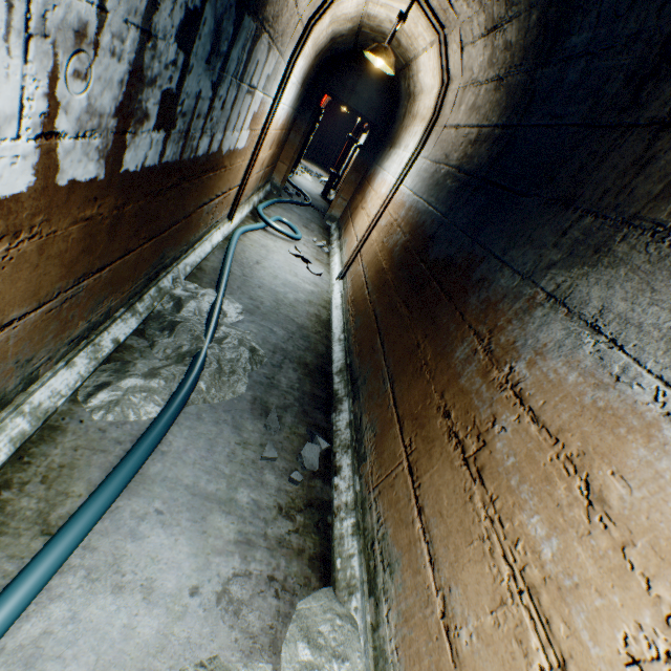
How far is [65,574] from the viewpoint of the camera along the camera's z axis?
47.5 inches

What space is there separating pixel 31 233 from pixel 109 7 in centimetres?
68

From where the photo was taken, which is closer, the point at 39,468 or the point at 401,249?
the point at 39,468

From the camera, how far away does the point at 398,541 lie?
1.50 meters

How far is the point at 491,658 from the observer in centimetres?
96

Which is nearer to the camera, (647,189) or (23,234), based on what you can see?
(23,234)

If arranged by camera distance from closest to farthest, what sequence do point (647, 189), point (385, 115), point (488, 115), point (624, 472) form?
point (624, 472) < point (647, 189) < point (488, 115) < point (385, 115)

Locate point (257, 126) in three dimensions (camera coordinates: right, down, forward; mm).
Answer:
(-810, -2169, 3479)

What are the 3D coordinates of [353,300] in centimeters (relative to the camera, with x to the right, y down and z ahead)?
(21, -40, 378)

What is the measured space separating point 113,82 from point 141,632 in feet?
6.15

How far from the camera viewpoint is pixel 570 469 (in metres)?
0.99

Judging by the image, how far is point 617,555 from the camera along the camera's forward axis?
0.81m

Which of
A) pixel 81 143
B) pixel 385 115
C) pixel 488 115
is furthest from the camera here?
pixel 385 115

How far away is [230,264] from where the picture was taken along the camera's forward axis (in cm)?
353

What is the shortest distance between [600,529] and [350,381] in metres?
2.04

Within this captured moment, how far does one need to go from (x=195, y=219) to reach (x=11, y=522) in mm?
2304

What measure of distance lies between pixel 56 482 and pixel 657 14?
3.05m

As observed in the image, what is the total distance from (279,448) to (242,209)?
399 centimetres

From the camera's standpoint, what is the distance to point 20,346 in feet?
4.12

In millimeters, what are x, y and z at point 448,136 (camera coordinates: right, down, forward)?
(1094, -1928, 3256)

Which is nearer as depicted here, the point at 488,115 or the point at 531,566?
the point at 531,566

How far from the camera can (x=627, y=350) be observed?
991 millimetres

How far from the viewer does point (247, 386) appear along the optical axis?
2404 millimetres
